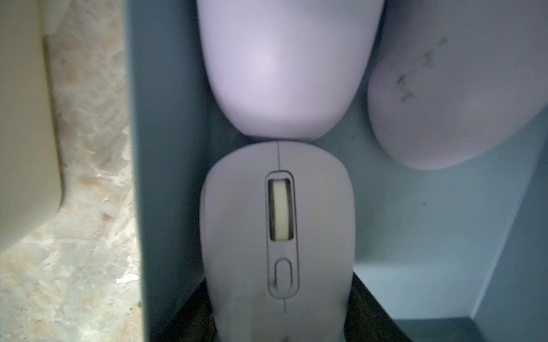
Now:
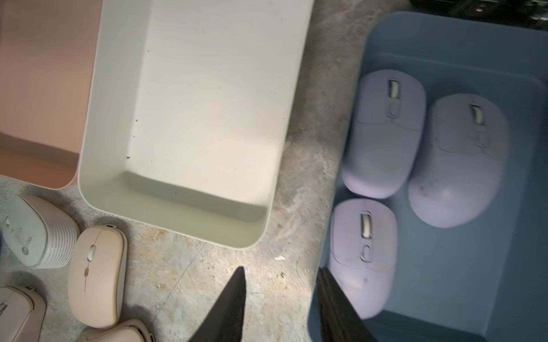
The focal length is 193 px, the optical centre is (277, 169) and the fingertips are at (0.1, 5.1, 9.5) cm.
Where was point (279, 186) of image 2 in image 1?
[75, 126]
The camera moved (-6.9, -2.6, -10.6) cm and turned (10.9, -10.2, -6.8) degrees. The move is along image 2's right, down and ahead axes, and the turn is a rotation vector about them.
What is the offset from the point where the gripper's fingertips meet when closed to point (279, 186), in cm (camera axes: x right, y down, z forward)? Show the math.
In image 1: (75, 126)
Lens distortion: small
With the camera's turn undone = (75, 126) rotated by (-10.9, 10.2, 6.8) degrees = (144, 149)
Shift in x = 144 − 279 = -135 px
Pixels from centre = 144 − 277 = -133 px
Depth = (focal length × move right − pixels from centre × move ahead) / shift = (193 × (-6.9) − (-133) × (-10.6)) / (-135) = (-1331.7 − 1409.8) / (-135) = -2741.5 / (-135) = 20.3 cm
Right of the camera = (x − centre x) × depth / focal length = (279 − 277) × 20.3 / 193 = 0.2 cm
Down from the camera = (y − centre y) × depth / focal length = (186 − 169) × 20.3 / 193 = 1.8 cm
From the fingertips = (right, down, depth) − fingertips = (0.2, 1.8, 20.3) − (0.1, 5.1, 9.5) = (0.1, -3.3, 10.8) cm
Between the fingers? no
